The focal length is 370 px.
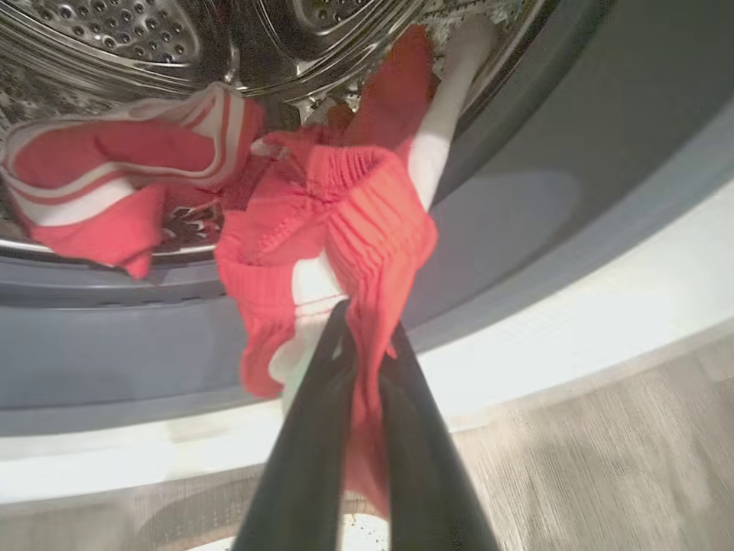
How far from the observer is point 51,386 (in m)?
0.154

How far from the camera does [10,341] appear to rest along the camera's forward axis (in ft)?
0.510

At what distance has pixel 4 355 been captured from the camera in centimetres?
15.3

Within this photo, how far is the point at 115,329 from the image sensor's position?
0.165m

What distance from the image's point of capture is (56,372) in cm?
15.5

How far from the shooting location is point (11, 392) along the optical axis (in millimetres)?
150

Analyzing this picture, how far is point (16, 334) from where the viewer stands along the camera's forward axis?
6.18 inches

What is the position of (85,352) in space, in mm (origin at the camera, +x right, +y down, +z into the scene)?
(-120, 33, 158)

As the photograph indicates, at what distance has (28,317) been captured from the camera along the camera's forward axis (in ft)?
0.528

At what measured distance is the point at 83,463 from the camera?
0.681 feet
